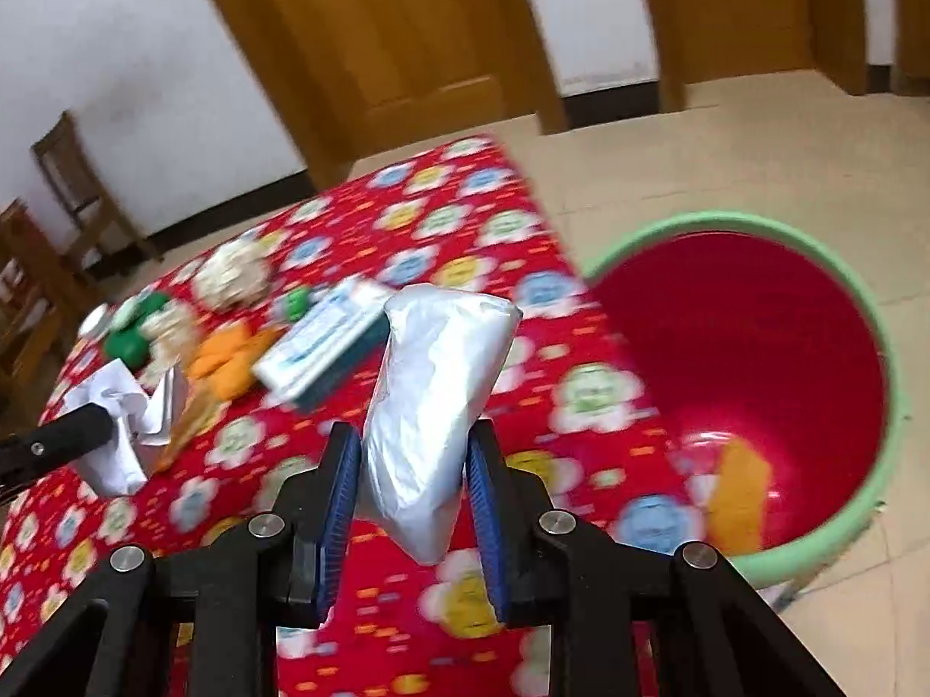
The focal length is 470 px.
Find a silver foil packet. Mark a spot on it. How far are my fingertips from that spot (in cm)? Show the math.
Where the fingertips would meet: pixel (420, 443), depth ≈ 12.9 cm
Silver foil packet: pixel (449, 340), depth ≈ 11.5 cm
Forward = object depth - fingertip depth = 11.5 - 12.9 = -1.4 cm
Right of the fingertips ≈ 0.7 cm
Down from the fingertips ≈ -3.0 cm
Distance = sqrt(forward^2 + right^2 + down^2) = sqrt((-1.4)^2 + 0.7^2 + (-3.0)^2) = 3.4 cm
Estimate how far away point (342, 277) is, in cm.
34.6
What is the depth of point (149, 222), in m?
2.013
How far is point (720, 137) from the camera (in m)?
1.166
